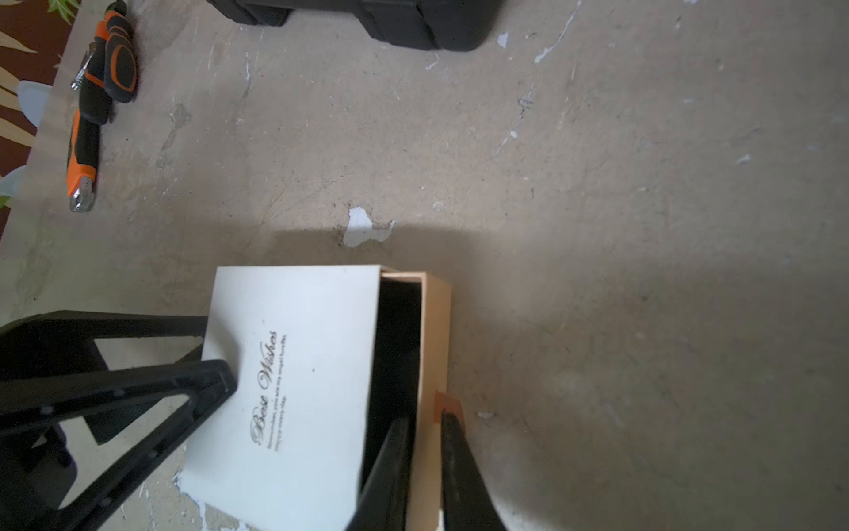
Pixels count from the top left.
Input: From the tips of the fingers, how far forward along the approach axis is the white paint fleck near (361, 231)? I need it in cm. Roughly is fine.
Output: 9
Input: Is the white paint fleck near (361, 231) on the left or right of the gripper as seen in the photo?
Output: left
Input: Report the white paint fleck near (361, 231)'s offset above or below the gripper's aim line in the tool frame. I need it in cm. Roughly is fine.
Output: up: 3
